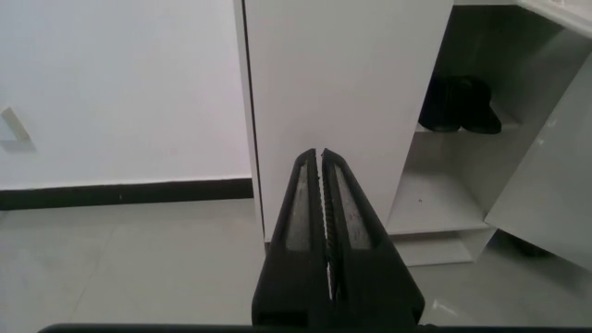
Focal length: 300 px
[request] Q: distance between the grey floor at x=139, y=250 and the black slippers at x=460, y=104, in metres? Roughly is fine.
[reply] Best guess: 0.72 m.
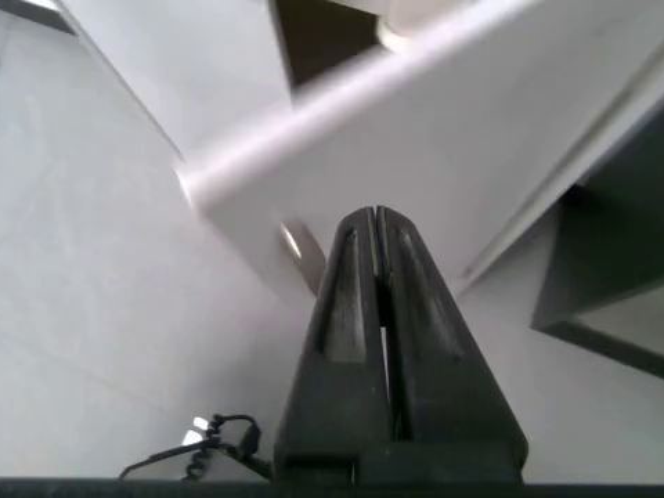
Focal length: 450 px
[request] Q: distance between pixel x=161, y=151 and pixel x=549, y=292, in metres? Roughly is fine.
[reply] Best guess: 0.86 m.
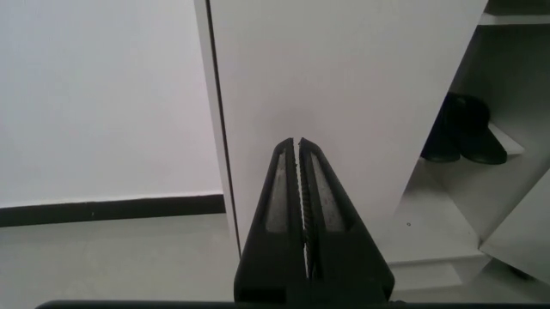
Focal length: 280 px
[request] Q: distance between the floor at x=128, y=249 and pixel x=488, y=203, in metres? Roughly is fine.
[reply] Best guess: 0.73 m.
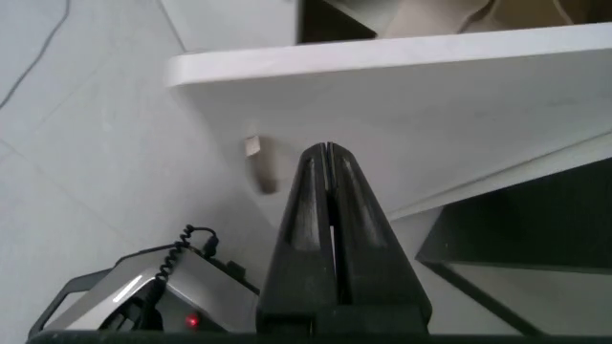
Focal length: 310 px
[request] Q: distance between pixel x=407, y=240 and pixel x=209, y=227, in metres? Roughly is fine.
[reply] Best guess: 0.60 m.
